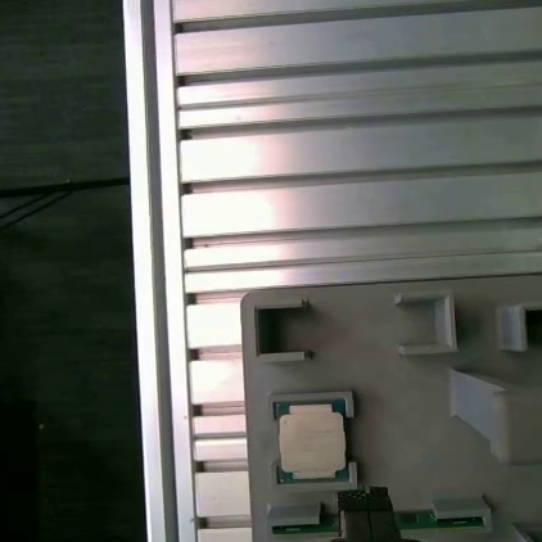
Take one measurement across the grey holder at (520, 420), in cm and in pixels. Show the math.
Physical size ≈ 3.1 cm
Edges: (497, 459), (513, 387)
Size in pixels = √((513 - 497)² + (459 - 387)²) = 74 px
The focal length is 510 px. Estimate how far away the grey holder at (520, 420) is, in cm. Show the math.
Depth = focal length · physical size / size in pixels = 510 · 3.1 / 74 = 21.4 cm
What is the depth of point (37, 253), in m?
1.23
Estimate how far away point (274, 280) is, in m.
0.36
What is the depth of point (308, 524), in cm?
32.9
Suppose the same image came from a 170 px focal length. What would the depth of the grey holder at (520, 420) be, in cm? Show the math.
Depth = focal length · physical size / size in pixels = 170 · 3.1 / 74 = 7.1 cm
